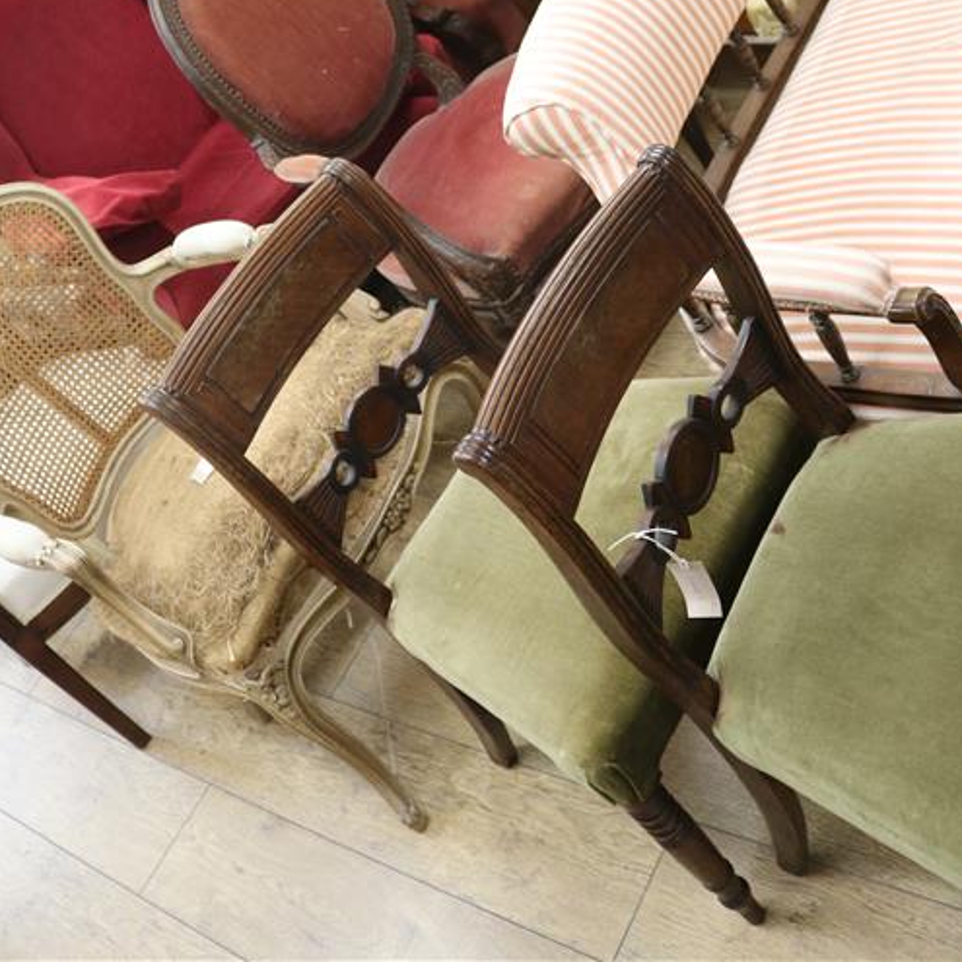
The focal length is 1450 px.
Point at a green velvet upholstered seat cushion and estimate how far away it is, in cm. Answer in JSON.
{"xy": [545, 624], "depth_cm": 146.5}
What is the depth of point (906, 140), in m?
1.687
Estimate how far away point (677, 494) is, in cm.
130.5
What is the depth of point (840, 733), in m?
1.265
